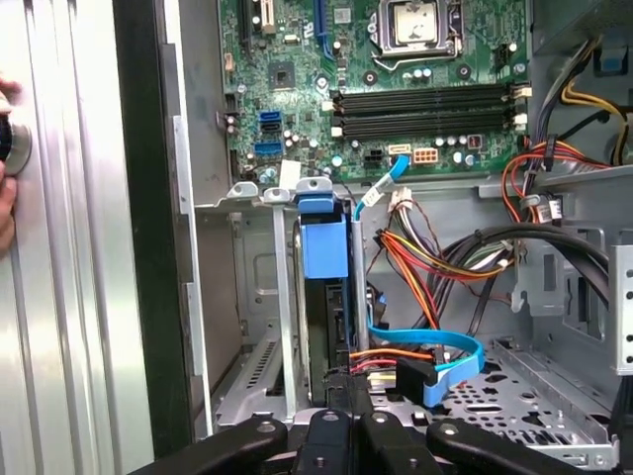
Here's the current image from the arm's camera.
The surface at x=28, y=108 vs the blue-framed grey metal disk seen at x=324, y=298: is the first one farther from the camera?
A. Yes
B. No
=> A. Yes
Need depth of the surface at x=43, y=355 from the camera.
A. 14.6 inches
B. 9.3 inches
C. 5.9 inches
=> A. 14.6 inches
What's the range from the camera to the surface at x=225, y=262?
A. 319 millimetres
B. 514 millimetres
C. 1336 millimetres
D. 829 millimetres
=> A. 319 millimetres
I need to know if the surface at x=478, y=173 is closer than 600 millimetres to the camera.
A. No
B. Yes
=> B. Yes
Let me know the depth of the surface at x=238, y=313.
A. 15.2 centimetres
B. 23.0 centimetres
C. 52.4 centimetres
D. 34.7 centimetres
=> D. 34.7 centimetres
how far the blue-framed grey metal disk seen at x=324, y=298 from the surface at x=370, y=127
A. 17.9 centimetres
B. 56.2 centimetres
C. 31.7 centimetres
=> A. 17.9 centimetres
